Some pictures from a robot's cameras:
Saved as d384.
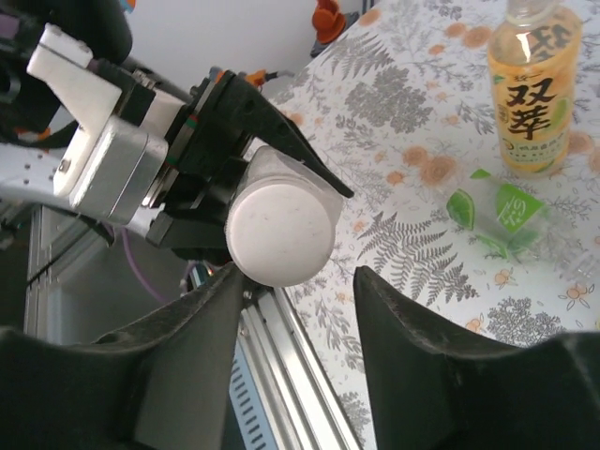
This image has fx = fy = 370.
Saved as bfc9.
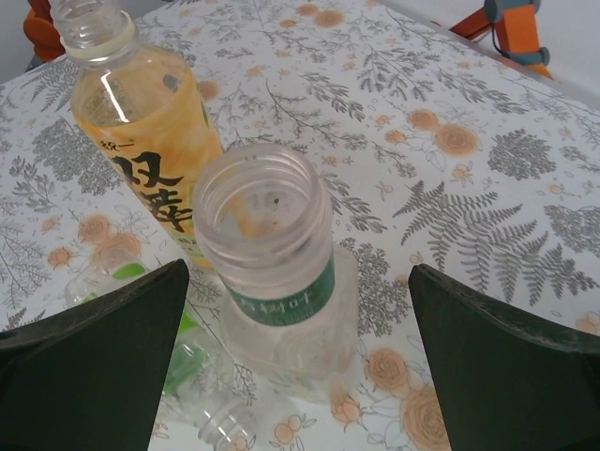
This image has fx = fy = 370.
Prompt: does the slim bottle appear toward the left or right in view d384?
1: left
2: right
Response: 2

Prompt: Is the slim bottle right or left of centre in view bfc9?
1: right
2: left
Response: 2

